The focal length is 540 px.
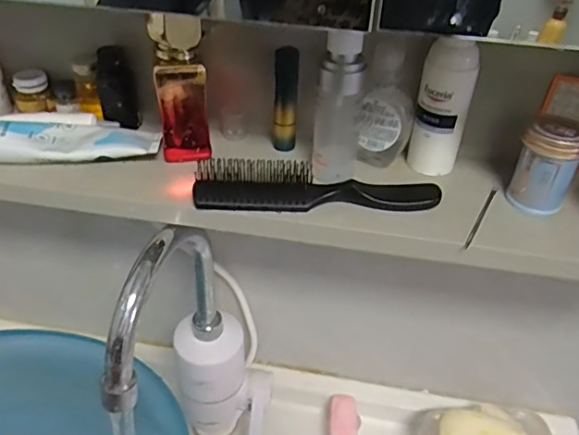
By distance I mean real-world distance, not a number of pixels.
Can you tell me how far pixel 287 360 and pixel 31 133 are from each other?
1.286ft

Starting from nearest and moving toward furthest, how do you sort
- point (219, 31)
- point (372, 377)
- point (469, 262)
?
point (469, 262) < point (219, 31) < point (372, 377)

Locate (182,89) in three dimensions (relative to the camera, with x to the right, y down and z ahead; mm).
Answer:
(-74, -89, 374)

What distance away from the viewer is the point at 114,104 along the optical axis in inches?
17.25

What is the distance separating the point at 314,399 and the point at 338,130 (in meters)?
0.370

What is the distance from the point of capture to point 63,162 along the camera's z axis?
0.399 metres

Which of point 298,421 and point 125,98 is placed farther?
point 298,421

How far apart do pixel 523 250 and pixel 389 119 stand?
128 millimetres

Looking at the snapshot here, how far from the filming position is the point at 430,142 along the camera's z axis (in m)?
0.392

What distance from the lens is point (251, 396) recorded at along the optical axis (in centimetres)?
55.7

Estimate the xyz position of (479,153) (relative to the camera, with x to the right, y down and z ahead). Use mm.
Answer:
(156, -53, 442)

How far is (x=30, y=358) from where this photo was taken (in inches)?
16.85

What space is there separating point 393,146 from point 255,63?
125 mm

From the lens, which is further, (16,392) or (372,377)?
(372,377)

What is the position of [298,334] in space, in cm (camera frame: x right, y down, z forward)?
(1.0, 13.5, 61.9)

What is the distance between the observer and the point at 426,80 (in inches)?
14.73

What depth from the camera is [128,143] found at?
400mm

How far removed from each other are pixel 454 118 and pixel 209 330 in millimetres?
290

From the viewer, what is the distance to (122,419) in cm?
36.2

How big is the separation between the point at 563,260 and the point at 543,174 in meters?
0.059

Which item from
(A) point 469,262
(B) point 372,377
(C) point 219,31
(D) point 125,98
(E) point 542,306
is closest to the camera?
(A) point 469,262

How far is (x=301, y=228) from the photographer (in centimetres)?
36.5

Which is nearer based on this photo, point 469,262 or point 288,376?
point 469,262
